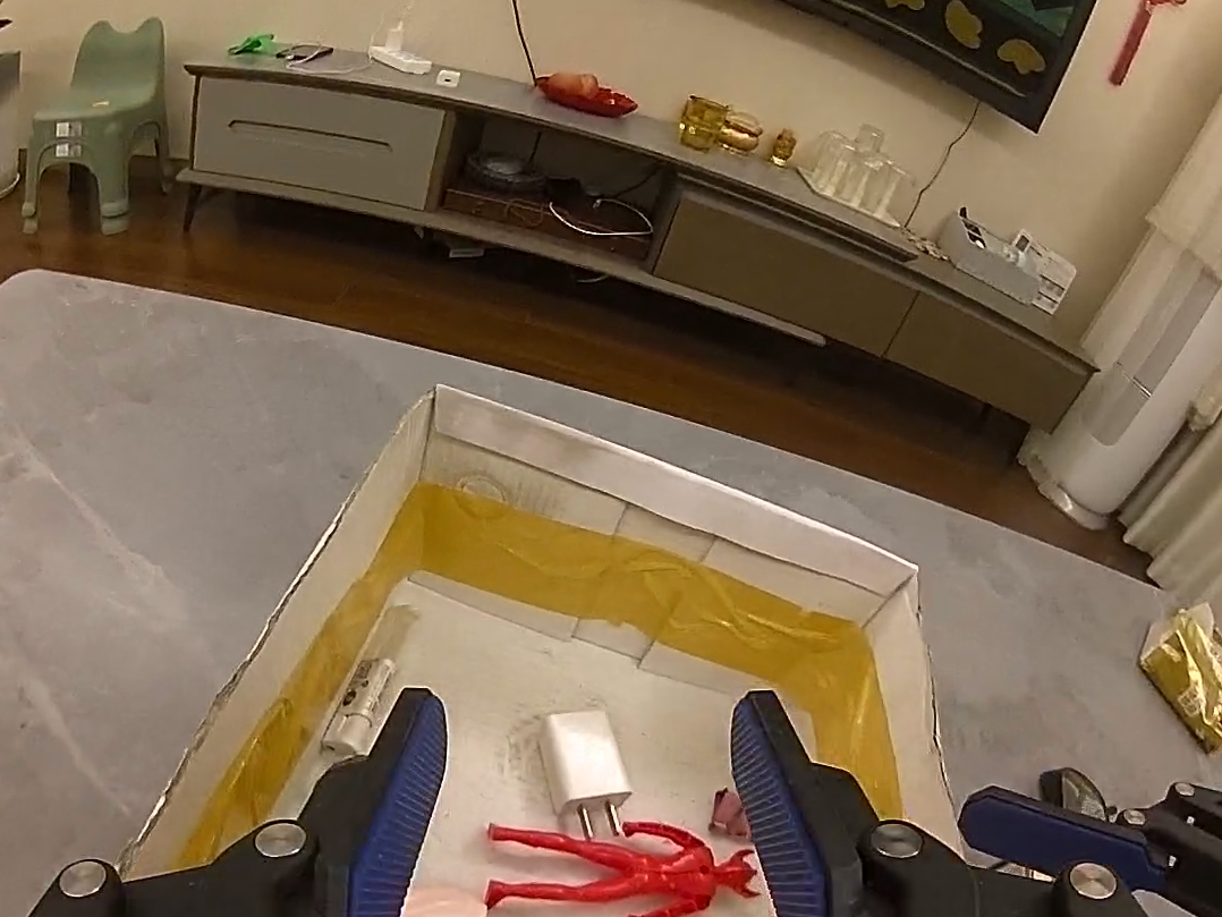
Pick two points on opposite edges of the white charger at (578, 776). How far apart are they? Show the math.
Real size ≈ 3.3 cm
Opposite edges: (549, 783), (623, 766)
Size in the image = √((623 − 549)² + (783 − 766)²) = 76 px
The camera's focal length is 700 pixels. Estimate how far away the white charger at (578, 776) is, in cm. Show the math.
Depth = focal length × real size ÷ size in the image = 700 × 3.3 ÷ 76 = 30.4 cm
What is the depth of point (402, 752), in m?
0.100
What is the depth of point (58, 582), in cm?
28.4
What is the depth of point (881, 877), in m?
0.072
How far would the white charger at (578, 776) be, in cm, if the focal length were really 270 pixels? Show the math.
Depth = focal length × real size ÷ size in the image = 270 × 3.3 ÷ 76 = 11.7 cm
